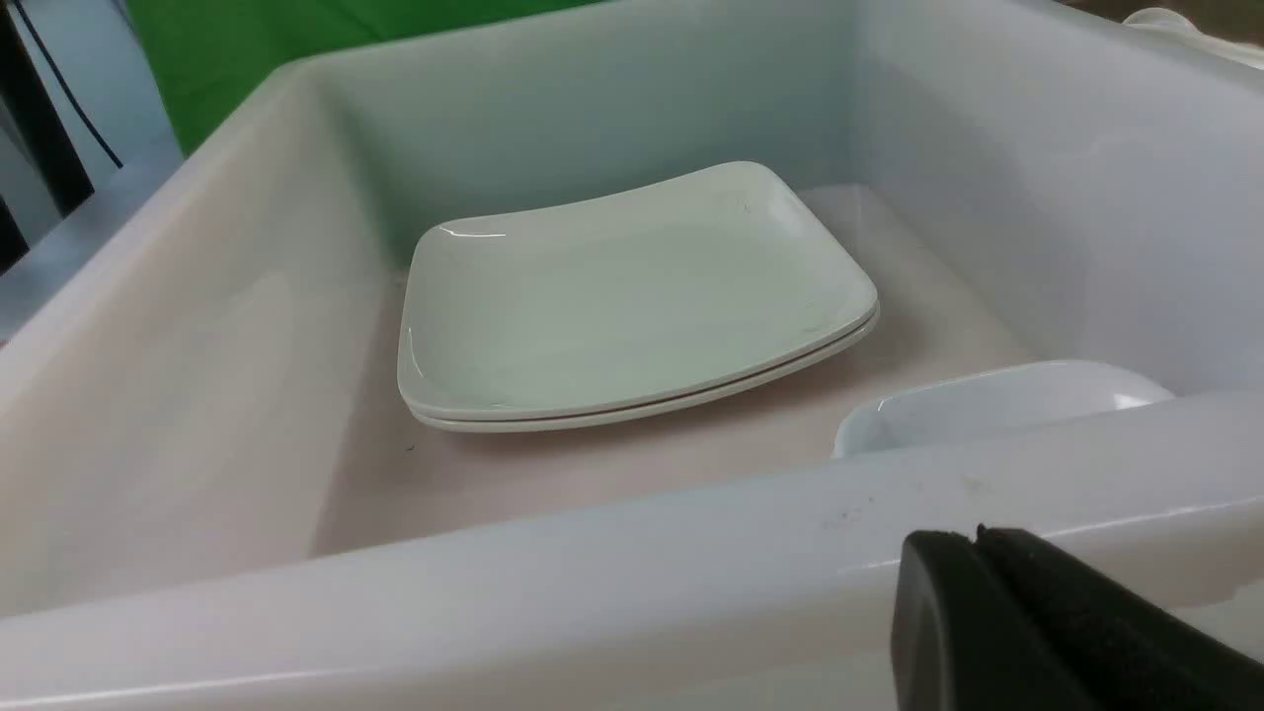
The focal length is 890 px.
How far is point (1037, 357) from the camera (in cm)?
40.8
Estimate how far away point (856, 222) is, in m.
0.554
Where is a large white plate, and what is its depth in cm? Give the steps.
Position in the image: (612, 302)
Edge pixels: (400, 343), (843, 250)
Size in the image = sqrt((843 - 400)^2 + (343 - 250)^2) = 453 px
Physical size ≈ 22.6 cm
Distance from the camera = focal length * physical size / size in the image = 890 * 22.6 / 453 = 44.4 cm
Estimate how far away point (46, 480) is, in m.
0.243
